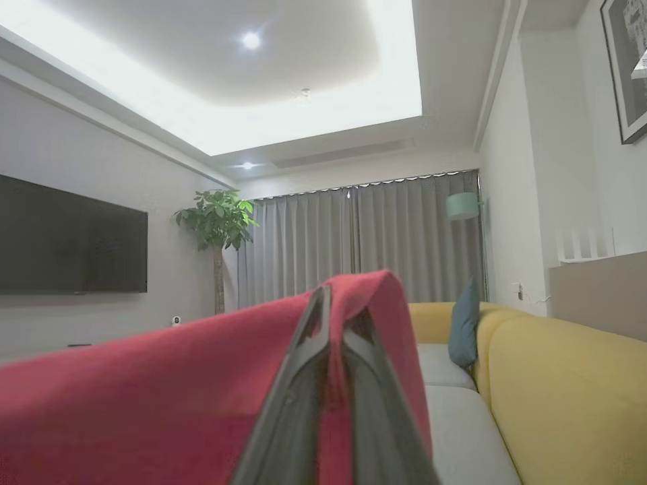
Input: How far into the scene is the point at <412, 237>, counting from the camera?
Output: 379.6cm.
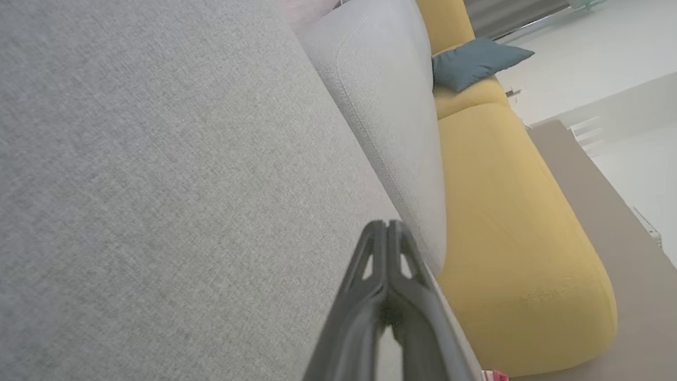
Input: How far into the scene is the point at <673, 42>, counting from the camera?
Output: 177.9cm.
